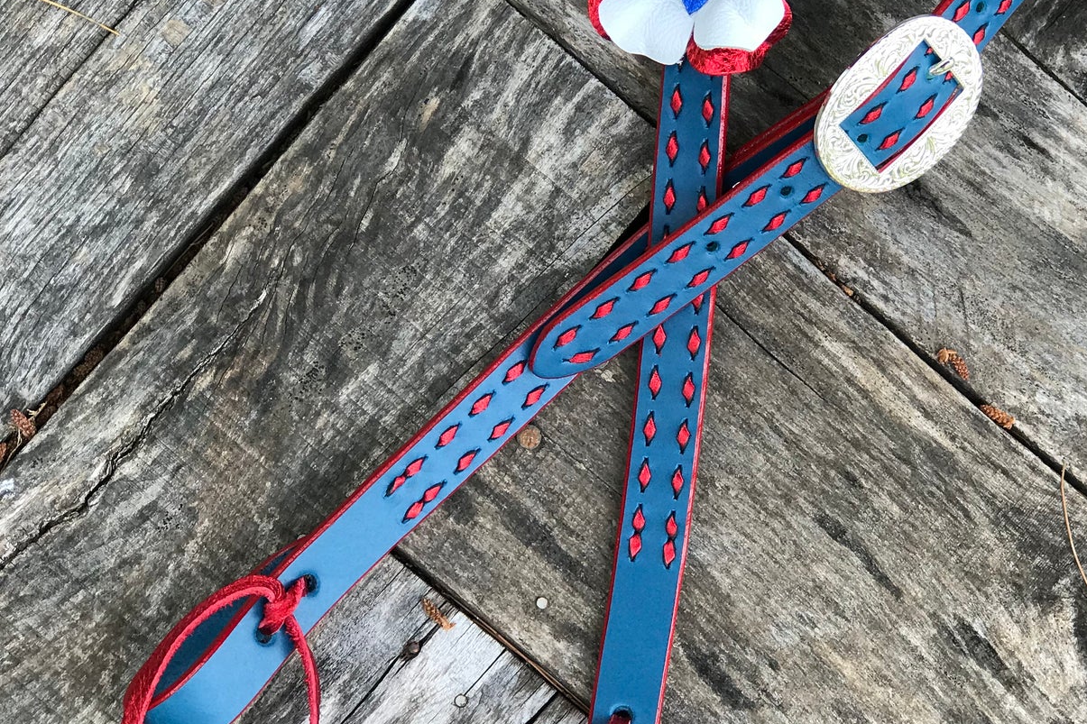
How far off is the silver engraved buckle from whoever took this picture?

Around 420 millimetres.

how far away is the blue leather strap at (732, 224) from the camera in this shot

It's roughly 438 millimetres from the lens.

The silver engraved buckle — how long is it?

Maybe 51 millimetres.

